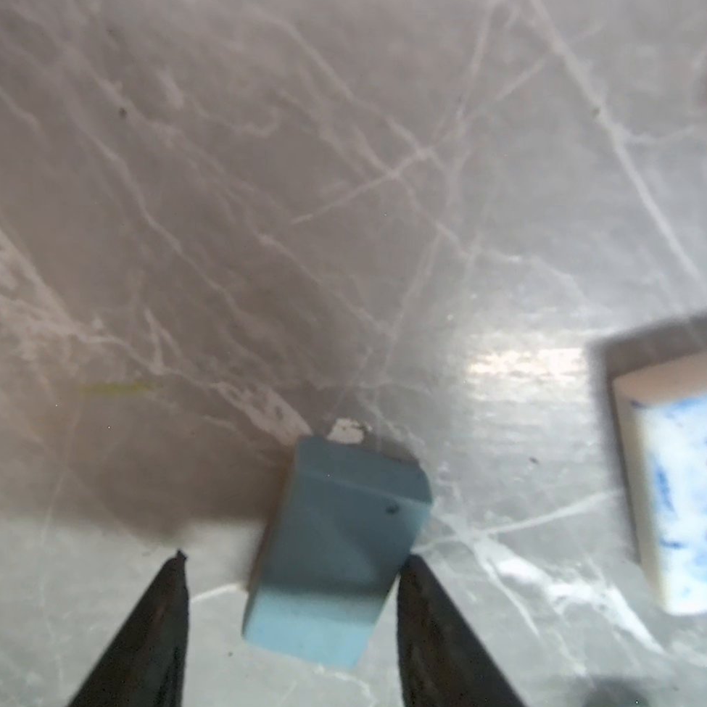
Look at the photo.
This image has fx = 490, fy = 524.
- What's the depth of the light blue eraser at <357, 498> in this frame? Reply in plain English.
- The light blue eraser at <357, 498> sits 8.5 cm from the camera.
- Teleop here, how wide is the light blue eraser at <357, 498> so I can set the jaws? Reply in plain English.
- Measured across, the light blue eraser at <357, 498> comes to 2.5 cm.
